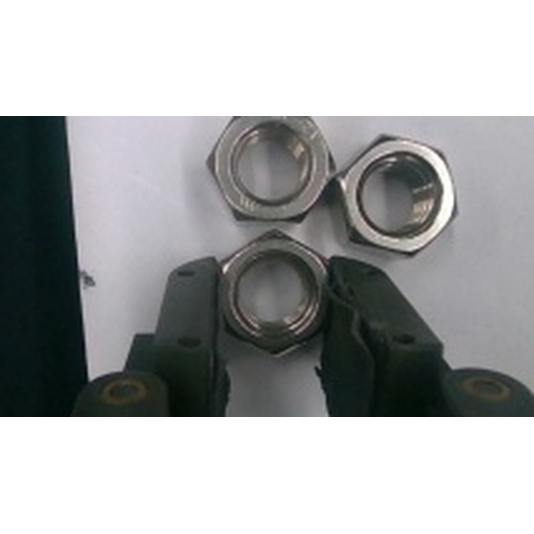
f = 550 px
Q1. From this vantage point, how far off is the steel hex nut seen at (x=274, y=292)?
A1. About 0.10 m

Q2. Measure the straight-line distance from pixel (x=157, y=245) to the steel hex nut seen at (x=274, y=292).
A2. About 0.03 m

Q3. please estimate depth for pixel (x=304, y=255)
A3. About 0.09 m

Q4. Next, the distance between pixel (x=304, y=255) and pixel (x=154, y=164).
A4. About 0.04 m

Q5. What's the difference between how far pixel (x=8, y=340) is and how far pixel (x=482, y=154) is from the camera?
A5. About 0.04 m

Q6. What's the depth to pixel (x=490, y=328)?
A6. About 0.11 m

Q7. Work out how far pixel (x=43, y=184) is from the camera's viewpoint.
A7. About 0.14 m

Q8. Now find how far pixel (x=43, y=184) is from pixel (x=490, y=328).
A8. About 0.11 m

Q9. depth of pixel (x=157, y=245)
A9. About 0.11 m

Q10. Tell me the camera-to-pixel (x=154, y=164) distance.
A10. About 0.11 m

